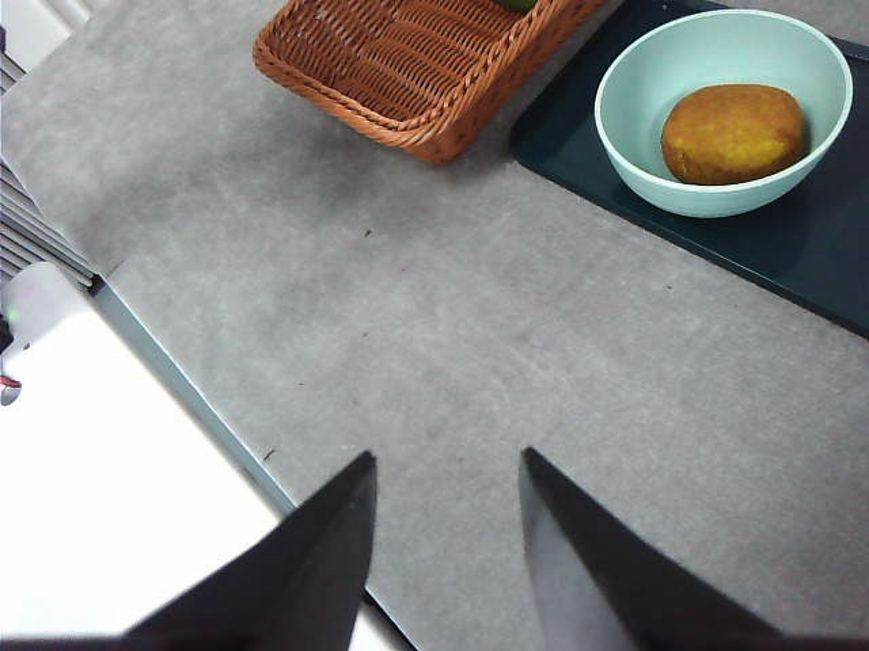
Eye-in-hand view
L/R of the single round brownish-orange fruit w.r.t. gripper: right
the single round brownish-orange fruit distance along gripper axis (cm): 22
